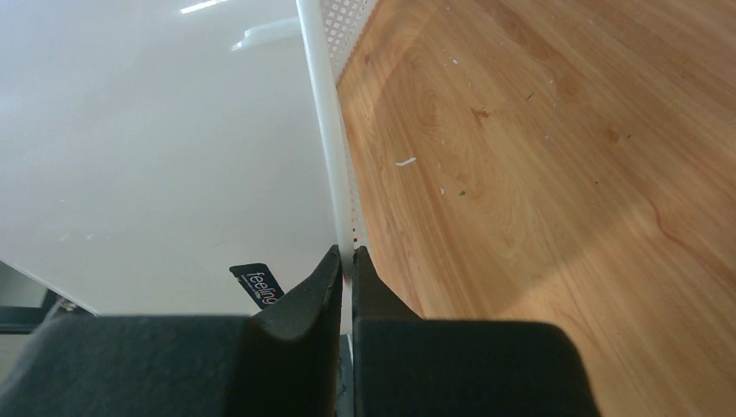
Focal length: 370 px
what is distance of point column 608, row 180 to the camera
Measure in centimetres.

Approximately 21.0 cm.

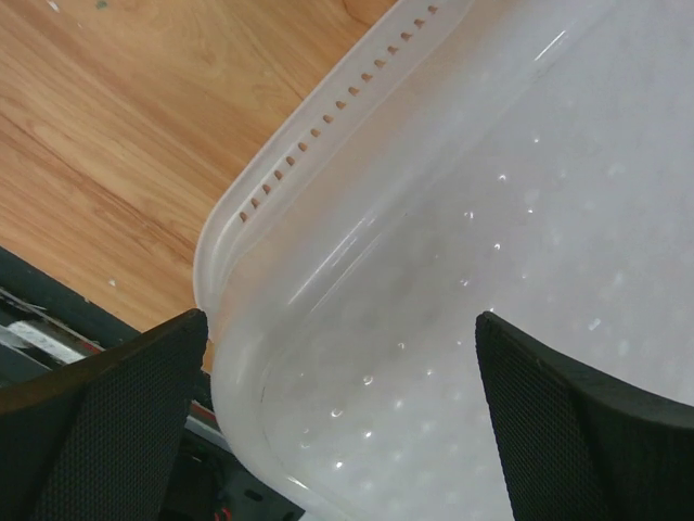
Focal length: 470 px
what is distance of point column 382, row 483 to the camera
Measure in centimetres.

Approximately 20.2 cm.

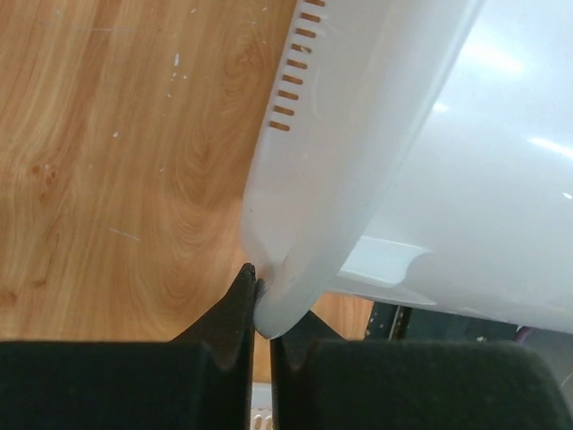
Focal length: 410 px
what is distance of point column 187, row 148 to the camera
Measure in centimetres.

Approximately 30.0 cm.

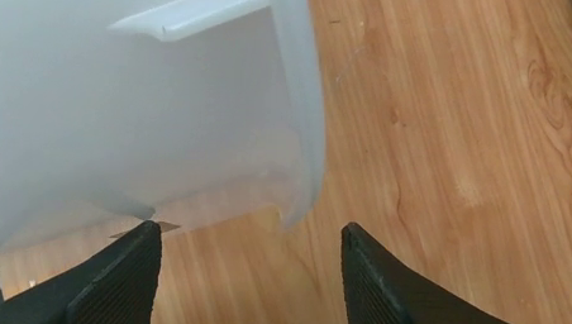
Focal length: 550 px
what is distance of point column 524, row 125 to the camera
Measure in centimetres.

Approximately 34.9 cm.

